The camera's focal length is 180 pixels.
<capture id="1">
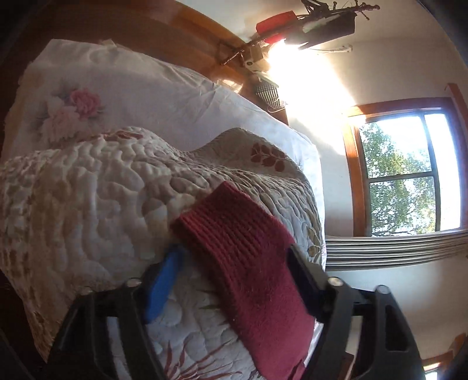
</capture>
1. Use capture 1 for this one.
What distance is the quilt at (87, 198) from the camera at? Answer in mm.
81 mm
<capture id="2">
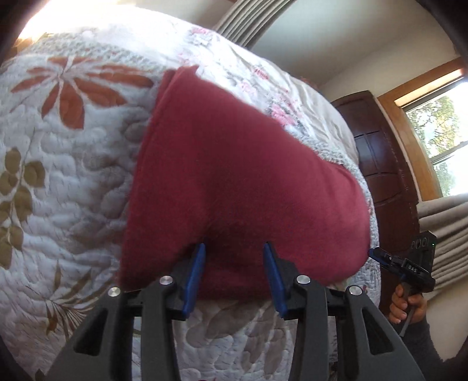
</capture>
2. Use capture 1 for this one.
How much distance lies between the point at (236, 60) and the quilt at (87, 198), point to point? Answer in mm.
2184 mm
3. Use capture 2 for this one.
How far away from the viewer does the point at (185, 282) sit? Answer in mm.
77 mm
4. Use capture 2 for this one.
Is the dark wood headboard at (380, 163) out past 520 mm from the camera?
Yes
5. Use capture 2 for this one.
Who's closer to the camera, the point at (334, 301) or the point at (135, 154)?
The point at (334, 301)
